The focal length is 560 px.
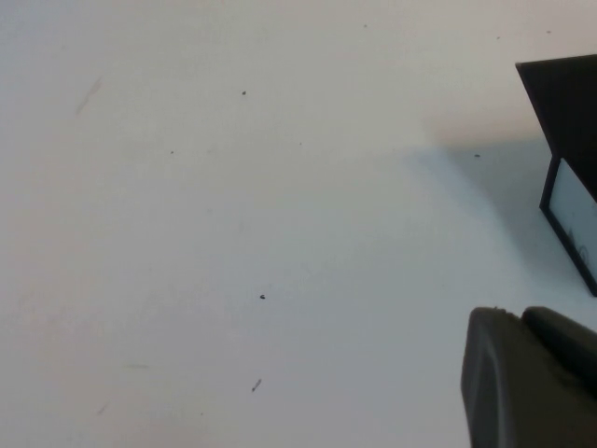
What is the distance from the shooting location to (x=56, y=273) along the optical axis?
0.354 metres

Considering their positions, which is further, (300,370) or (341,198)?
(341,198)

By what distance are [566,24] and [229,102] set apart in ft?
0.949

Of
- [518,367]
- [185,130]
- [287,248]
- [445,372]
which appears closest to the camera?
[518,367]

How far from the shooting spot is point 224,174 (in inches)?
15.77

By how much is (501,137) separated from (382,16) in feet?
0.714

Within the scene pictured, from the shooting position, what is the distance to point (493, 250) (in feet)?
1.028

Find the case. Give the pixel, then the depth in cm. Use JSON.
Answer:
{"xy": [569, 112], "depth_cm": 28.4}

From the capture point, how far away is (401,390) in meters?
0.262

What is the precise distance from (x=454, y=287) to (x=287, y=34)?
1.113ft

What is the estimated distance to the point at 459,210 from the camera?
34.0cm

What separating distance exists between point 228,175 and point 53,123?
186 millimetres

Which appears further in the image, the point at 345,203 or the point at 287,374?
the point at 345,203

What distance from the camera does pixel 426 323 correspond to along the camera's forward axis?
0.286m

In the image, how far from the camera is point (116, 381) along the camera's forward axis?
291 mm

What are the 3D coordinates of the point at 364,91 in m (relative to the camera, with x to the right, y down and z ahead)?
(0.055, -0.112, 0.451)

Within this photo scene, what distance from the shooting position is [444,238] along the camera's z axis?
325 mm

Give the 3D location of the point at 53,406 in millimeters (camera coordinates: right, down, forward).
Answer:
(-121, 88, 286)
